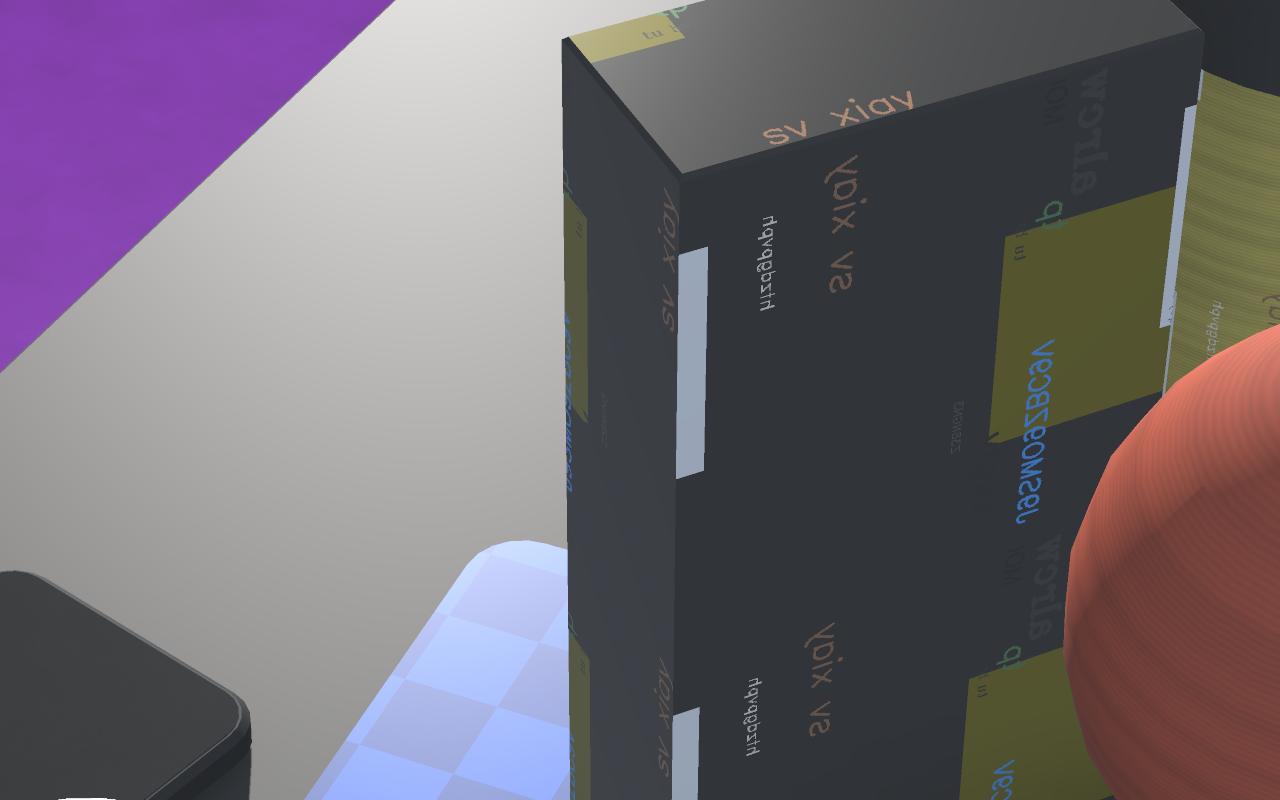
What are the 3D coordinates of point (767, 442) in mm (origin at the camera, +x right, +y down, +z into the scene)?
(19, 7, 574)

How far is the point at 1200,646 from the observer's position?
31.0cm

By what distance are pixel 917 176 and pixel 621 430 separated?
66mm

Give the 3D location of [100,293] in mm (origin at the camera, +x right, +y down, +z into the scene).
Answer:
(-117, -23, 817)

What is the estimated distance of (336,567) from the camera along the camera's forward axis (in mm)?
749

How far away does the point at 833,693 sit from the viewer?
61.7 centimetres

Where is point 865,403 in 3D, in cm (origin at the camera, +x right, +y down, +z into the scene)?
(3.5, 0.1, 57.9)

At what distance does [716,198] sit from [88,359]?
0.952 feet

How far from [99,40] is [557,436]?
173.5 centimetres

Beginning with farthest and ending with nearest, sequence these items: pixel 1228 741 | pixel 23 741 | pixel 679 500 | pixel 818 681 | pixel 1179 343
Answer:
pixel 23 741, pixel 1179 343, pixel 818 681, pixel 679 500, pixel 1228 741

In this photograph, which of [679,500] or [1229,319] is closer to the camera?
[679,500]

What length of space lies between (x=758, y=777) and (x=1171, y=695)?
312 mm

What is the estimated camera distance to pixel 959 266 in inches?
22.46

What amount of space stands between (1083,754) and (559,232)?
0.738 feet

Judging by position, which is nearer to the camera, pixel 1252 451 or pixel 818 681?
pixel 1252 451

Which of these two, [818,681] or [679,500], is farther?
[818,681]

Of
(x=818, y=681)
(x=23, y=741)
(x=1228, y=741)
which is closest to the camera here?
(x=1228, y=741)

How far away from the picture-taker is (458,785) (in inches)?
27.62

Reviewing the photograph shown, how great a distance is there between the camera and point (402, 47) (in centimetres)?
89.0

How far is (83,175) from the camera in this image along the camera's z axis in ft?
7.707

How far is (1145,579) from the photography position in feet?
1.034

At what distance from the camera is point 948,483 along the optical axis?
0.599m

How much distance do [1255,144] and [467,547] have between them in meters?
0.203
